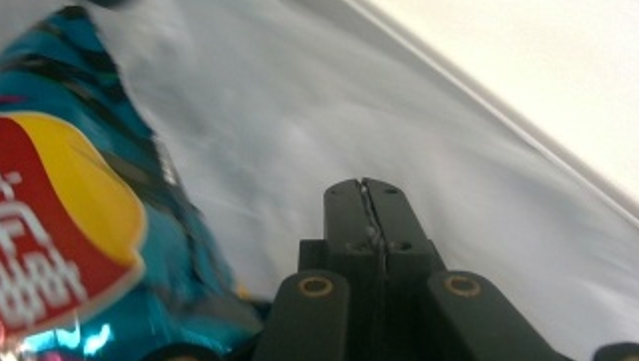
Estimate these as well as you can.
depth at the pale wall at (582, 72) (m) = 0.186
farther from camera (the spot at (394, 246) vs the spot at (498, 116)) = spot at (498, 116)
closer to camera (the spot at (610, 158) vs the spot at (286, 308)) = spot at (286, 308)
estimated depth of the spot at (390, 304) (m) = 0.078
